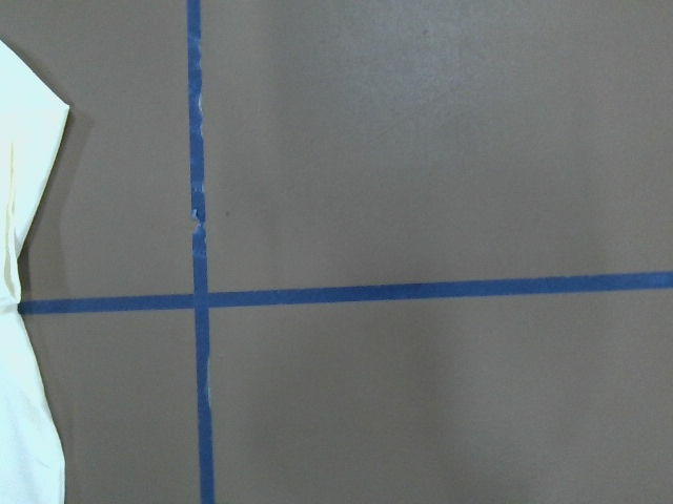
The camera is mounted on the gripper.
Along the viewing direction, how far away is the surface at (191, 36)? Report lengths in centimeters. Answer: Around 33.6 cm.
What distance is the surface at (357, 89) from the camera at? Report lengths in centimeters. Answer: It's 31.7 cm away.
How far from the camera would you say the surface at (107, 90) is? Report lengths in centimeters. Answer: Maybe 34.4 cm.
From where this photo was taken, how far away is the surface at (509, 138)? Report lengths in centimeters. Answer: Its depth is about 30.1 cm.
How far is the surface at (36, 234) from where the picture was taken? Report lengths in centimeters. Answer: The depth is 34.7 cm.
What's the camera depth reading for the surface at (202, 332)? Report lengths in centimeters. Answer: Maybe 32.4 cm.
Range to the surface at (113, 417)? Report lengths in centimeters. Answer: 33.1 cm or so.
